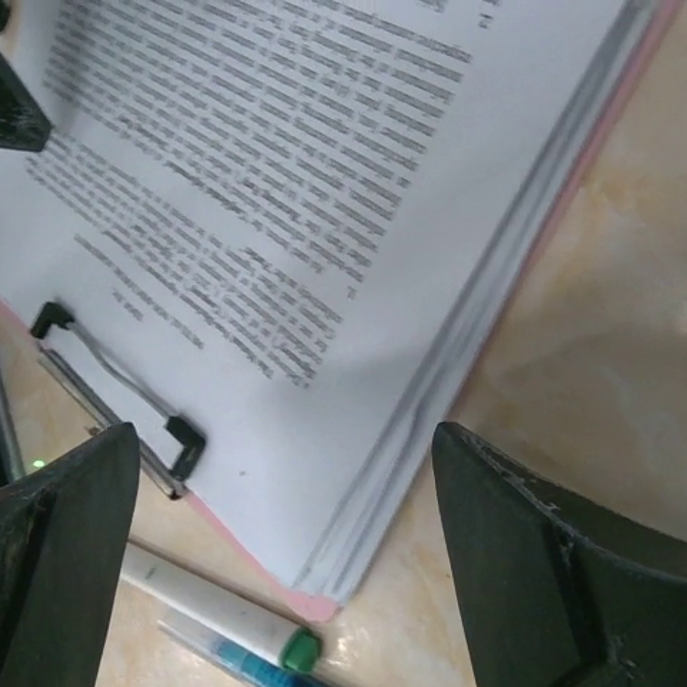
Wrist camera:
**How far across, left or right, is the paper at (x=254, y=211) from the jaws? Report lengths in inches. Return JSON. Count right as positive.**
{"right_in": -0.4}

**1.3 inches forward along the gripper axis — would that still leave it short of the paper at (x=254, y=211)? Return JSON.**
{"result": true}

